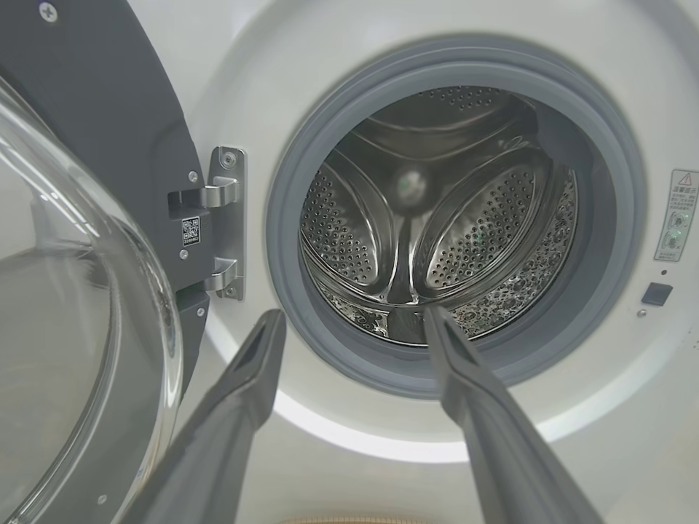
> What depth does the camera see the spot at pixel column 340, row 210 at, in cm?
57.9 cm
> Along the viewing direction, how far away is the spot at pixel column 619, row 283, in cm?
29.2 cm
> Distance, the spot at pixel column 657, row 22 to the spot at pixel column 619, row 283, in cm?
18.9 cm
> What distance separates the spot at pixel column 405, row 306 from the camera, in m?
0.629 m
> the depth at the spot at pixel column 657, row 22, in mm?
214 mm
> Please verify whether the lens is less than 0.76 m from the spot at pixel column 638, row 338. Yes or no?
Yes
